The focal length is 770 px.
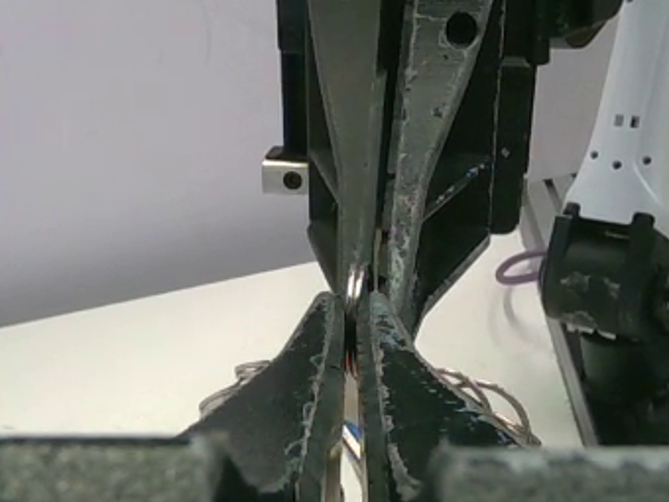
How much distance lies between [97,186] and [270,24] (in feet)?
0.878

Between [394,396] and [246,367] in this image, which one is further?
[246,367]

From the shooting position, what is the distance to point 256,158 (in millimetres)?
801

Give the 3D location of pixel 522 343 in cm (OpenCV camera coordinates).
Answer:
(15.4, 7.5, 63.0)

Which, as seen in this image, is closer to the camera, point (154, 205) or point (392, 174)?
point (392, 174)

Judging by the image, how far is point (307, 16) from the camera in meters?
0.193

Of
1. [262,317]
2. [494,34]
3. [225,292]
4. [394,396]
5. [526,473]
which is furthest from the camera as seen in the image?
[225,292]

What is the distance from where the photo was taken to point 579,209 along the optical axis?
494 millimetres

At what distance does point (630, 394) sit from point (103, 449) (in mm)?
545

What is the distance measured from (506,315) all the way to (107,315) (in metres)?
0.429

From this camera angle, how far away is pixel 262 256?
34.28 inches

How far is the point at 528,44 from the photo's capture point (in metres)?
0.215

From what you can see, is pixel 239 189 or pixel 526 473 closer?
pixel 526 473

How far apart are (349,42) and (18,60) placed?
2.198 feet

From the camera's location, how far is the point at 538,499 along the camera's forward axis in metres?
0.033

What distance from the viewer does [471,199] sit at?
0.703ft

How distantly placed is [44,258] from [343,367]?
0.854 m

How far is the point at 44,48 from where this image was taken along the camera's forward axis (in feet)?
2.449

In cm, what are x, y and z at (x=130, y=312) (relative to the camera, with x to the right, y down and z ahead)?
(-21.5, 6.4, 82.7)

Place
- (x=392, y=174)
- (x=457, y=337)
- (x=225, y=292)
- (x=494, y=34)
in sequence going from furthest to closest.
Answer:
(x=225, y=292), (x=457, y=337), (x=494, y=34), (x=392, y=174)

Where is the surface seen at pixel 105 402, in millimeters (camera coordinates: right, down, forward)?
(-209, 138, 716)

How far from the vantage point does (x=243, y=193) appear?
82.8 centimetres

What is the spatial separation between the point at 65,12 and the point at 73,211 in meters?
0.225
